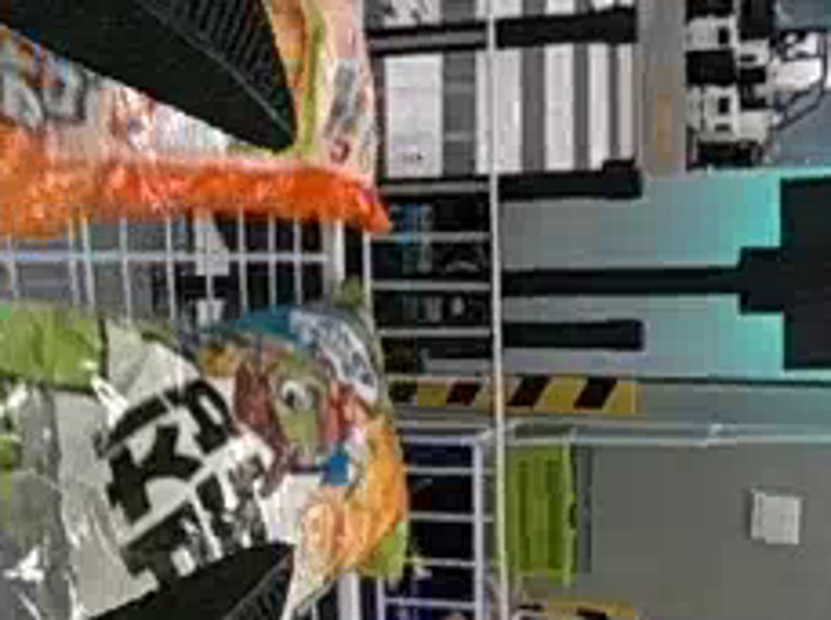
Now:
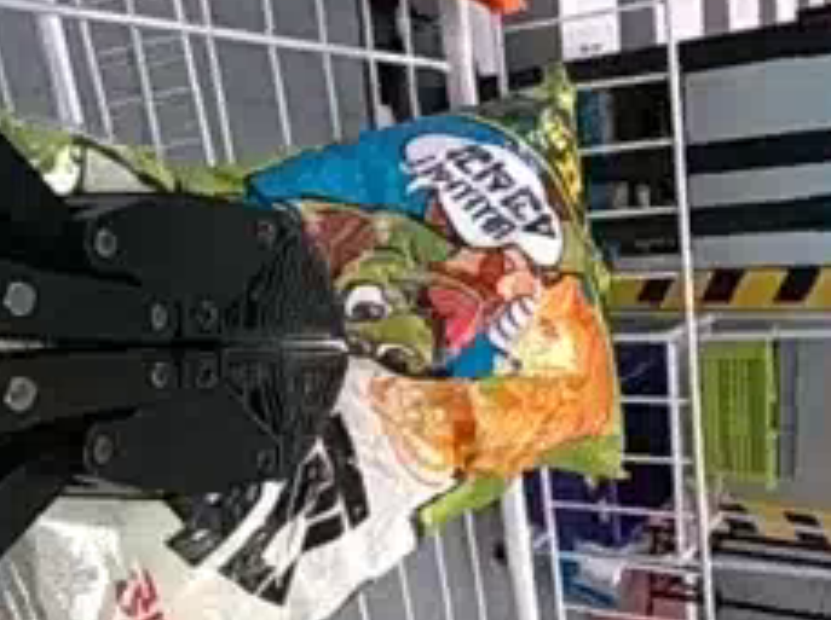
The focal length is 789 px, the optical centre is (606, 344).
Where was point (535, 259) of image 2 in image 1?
moved
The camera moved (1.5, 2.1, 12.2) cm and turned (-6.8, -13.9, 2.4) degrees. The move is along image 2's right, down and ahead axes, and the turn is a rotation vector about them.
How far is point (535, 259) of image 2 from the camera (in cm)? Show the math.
Same point in image 1: it moved, so can't triangulate
Depth by eye ≈ 23.4 cm
